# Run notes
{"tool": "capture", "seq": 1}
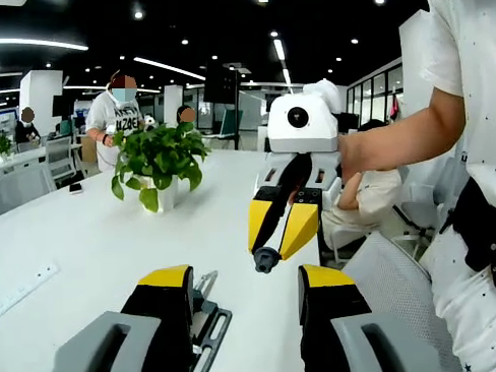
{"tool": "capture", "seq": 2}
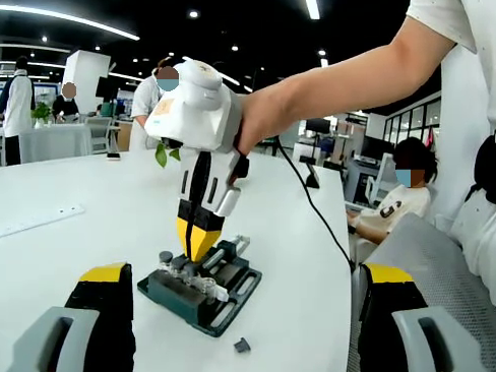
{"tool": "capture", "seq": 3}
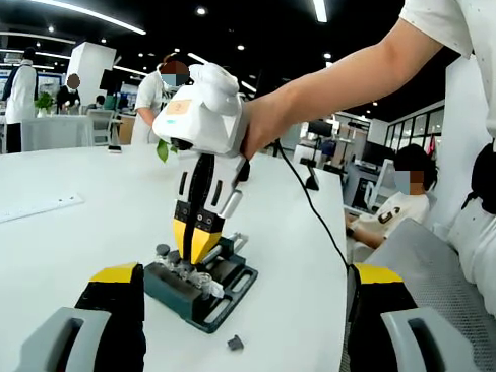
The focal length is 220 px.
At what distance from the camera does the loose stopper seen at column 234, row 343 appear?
Close to 0.6 feet.

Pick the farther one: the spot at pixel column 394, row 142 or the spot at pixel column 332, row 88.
That would be the spot at pixel column 394, row 142.

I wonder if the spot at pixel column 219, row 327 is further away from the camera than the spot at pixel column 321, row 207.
Nope.

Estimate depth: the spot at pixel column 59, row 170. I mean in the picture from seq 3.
Approximately 1.7 feet.

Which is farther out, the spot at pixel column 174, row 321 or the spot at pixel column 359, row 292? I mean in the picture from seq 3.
The spot at pixel column 174, row 321 lies farther out.

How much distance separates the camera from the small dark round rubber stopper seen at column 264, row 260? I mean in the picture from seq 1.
It's roughly 0.5 feet from the lens.

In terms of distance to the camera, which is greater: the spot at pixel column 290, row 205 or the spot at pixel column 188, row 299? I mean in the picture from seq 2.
Farther: the spot at pixel column 290, row 205

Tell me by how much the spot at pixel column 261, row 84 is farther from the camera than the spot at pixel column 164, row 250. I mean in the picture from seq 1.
It's 15.5 feet deeper.

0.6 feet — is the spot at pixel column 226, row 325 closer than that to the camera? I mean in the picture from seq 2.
Nope.

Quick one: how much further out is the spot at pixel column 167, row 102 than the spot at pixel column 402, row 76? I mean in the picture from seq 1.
It's 7.3 feet farther away.

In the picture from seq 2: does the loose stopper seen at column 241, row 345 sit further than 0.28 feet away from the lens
Yep.

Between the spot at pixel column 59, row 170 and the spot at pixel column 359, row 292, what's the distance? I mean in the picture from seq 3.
Close to 2.7 feet.

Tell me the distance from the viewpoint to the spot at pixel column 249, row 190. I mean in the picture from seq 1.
Looks like 3.1 feet.

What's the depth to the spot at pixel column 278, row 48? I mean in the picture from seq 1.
Its depth is about 12.6 feet.

